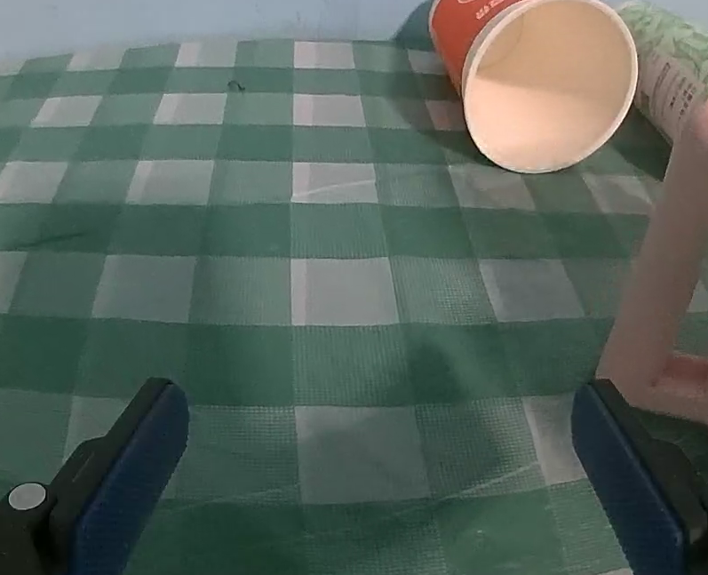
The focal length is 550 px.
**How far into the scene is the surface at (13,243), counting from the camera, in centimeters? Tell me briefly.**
In this image, the depth of the surface at (13,243) is roughly 18.5 centimeters.

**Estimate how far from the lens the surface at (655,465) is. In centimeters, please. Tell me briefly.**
From where the picture was taken, the surface at (655,465) is about 7.8 centimeters away.

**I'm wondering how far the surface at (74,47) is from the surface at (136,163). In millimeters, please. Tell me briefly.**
As the crow flies, the surface at (136,163) to the surface at (74,47) is 140 millimeters.

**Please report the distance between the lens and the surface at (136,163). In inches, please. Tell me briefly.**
The z-distance from the camera to the surface at (136,163) is 8.7 inches.

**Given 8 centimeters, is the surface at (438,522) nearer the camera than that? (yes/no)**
No.

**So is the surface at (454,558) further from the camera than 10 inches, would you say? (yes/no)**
No.

